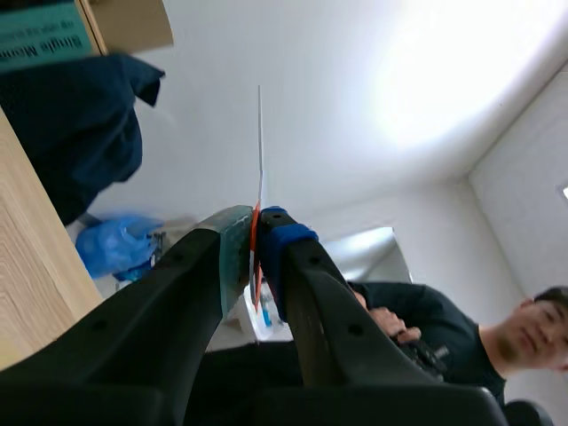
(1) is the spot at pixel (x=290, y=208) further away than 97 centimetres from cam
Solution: yes
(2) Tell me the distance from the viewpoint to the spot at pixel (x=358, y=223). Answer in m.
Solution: 2.430 metres
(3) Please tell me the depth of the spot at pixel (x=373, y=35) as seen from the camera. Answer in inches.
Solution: 44.4 inches
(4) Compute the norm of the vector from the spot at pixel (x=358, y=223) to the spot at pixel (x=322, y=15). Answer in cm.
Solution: 160.2 centimetres
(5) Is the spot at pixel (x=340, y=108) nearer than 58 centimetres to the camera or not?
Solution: no
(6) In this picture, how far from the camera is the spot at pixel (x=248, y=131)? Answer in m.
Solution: 1.452 metres
